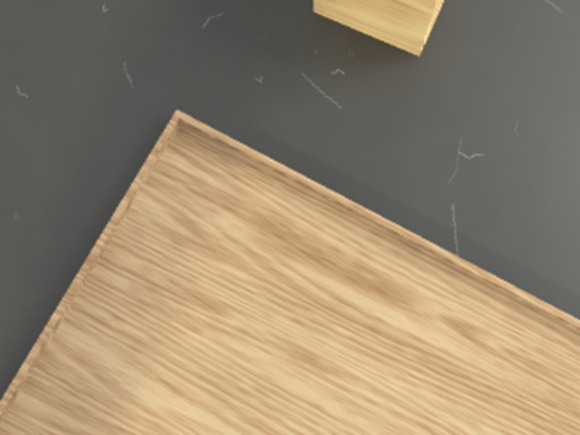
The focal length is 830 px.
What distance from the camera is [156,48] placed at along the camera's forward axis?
44.8cm

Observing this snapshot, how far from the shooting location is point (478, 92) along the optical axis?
1.435ft

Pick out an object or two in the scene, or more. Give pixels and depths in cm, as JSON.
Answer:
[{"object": "tray", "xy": [310, 354], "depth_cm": 41.4}]

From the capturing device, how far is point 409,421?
1.333ft

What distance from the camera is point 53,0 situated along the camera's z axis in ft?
1.494

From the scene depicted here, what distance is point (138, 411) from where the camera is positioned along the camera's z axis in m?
0.413

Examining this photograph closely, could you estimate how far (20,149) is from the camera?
441 millimetres

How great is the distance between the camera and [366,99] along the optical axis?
17.28 inches

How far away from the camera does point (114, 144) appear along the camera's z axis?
44.0 centimetres
